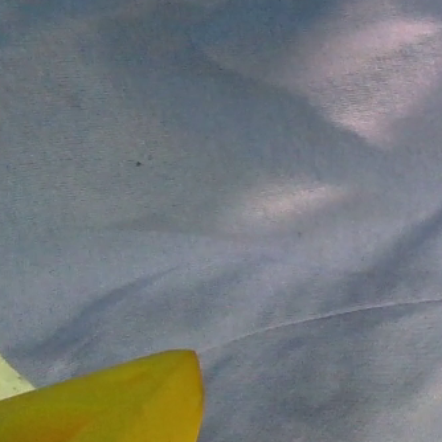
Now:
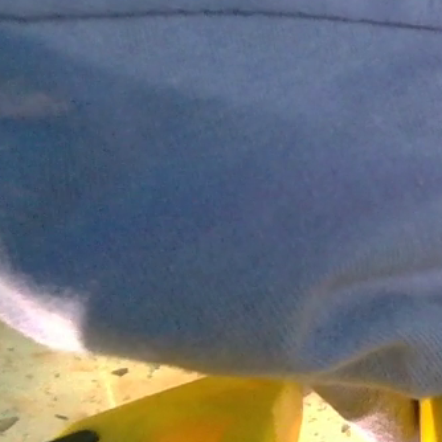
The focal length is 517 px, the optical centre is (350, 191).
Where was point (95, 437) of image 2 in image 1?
on the gripper
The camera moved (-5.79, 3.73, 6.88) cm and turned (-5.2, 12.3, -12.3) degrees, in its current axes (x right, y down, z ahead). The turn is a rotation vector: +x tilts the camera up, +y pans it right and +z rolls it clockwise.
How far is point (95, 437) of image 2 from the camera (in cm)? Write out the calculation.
Match in image 1: it moves with the camera, so can't triangulate
Depth by eye ≈ 6.3 cm
